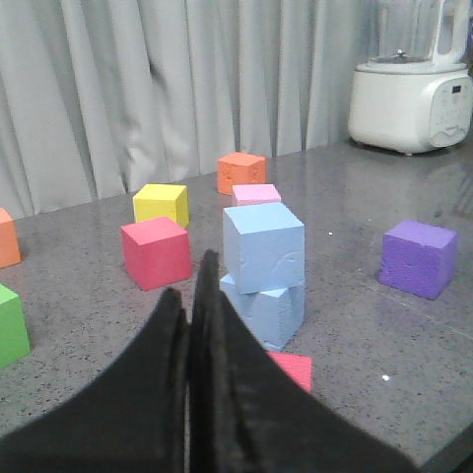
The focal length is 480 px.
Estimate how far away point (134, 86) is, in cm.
81.5
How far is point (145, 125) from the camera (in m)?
0.85
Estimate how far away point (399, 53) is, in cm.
108.2
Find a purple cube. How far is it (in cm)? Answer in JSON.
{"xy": [418, 250], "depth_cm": 50.8}
